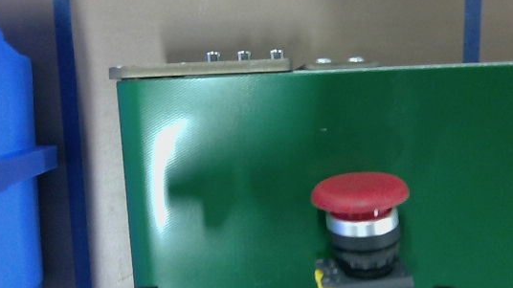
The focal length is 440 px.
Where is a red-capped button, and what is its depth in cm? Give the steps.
Position in the image: (350, 196)
Edge pixels: (311, 196), (408, 196)
Size in the image = 408 - 311 = 97 px
Actual size ≈ 4.3 cm
Distance = focal length * actual size / size in the image = 440 * 4.3 / 97 = 19.5 cm
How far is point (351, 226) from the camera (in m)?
0.194
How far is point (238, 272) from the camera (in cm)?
20.3
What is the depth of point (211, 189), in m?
0.199
